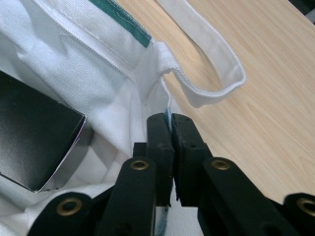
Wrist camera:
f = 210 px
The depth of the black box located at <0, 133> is 109mm.
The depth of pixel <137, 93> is 145mm.
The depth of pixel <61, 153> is 114mm.
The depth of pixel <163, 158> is 77mm.
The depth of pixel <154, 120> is 102mm.
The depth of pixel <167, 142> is 81mm.
